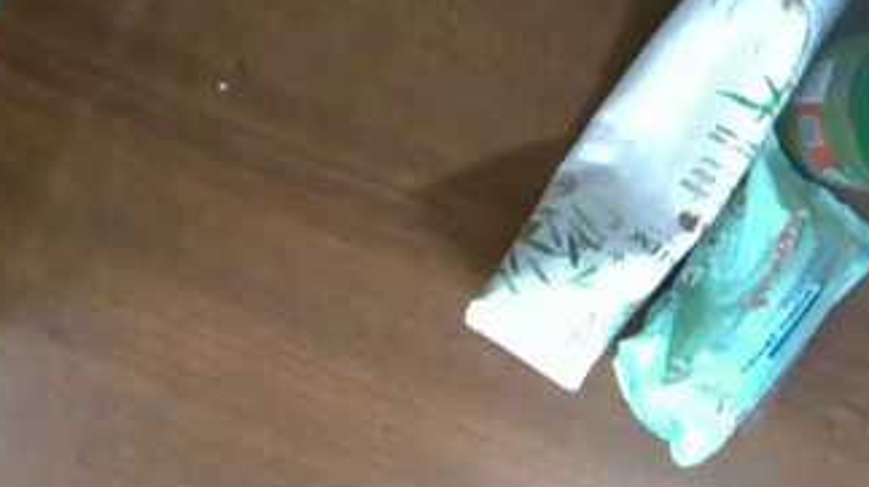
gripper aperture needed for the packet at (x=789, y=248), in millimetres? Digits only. 59
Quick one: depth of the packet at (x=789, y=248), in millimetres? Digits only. 324
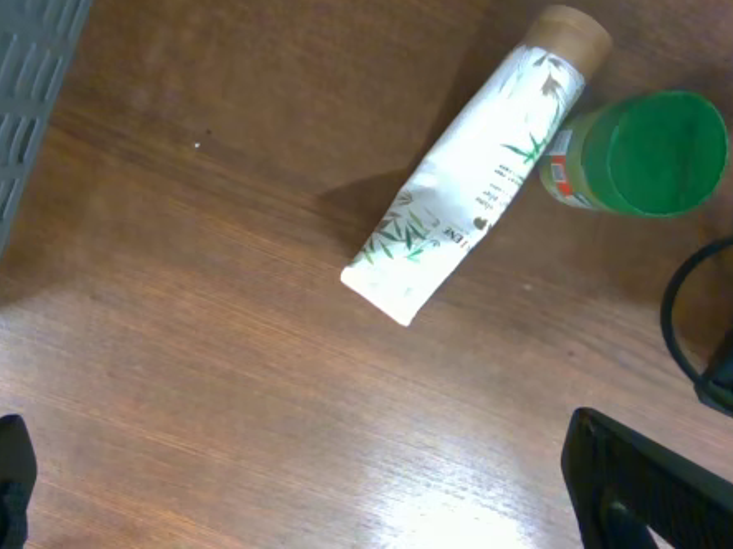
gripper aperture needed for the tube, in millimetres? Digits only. 57
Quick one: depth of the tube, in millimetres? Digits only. 335
